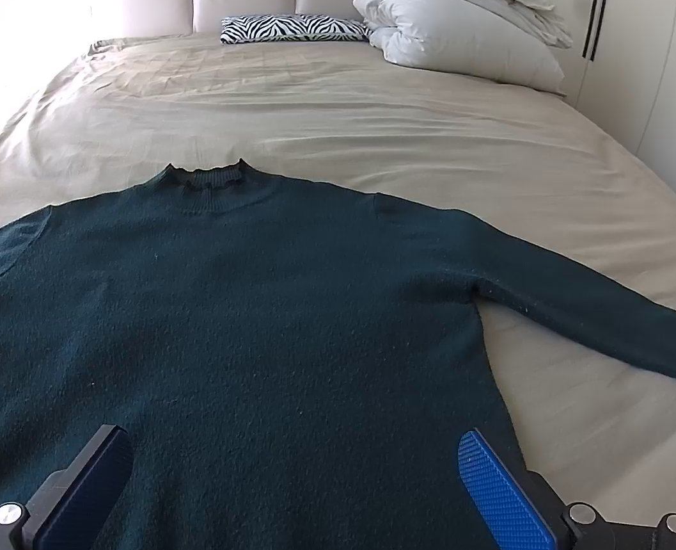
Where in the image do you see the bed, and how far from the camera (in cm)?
[338, 115], 67.8 cm

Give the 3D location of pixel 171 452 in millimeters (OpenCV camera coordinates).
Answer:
(-103, 111, 213)

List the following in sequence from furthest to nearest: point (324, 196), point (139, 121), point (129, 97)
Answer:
point (129, 97) > point (139, 121) > point (324, 196)

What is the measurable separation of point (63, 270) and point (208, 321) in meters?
0.169

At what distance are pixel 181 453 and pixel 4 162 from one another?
662 mm

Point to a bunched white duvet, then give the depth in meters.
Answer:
(461,25), 0.981 meters

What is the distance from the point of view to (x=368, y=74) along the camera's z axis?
96.8cm

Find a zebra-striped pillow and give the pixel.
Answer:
[291, 28]

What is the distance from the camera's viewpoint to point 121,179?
0.457 meters

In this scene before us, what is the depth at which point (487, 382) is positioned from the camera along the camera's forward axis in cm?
28.3

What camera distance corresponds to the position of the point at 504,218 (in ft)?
1.533

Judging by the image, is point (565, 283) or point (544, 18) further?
point (544, 18)

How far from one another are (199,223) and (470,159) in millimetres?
429

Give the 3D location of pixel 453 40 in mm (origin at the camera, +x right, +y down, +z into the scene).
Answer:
(360, -705, 1000)

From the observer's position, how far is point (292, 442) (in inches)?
9.14

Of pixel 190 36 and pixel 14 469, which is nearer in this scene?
pixel 14 469

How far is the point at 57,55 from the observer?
55.47 inches

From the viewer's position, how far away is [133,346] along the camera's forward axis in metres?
0.269

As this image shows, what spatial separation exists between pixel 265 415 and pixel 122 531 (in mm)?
121

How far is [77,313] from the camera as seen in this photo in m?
0.282
